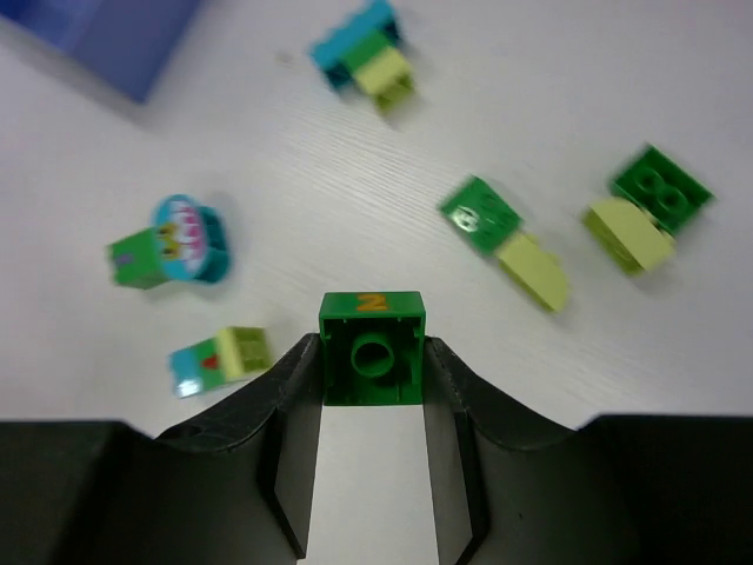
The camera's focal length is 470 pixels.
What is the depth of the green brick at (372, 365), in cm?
14.7
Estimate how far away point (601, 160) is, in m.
0.29
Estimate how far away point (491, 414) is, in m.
0.08
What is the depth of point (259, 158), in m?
0.35
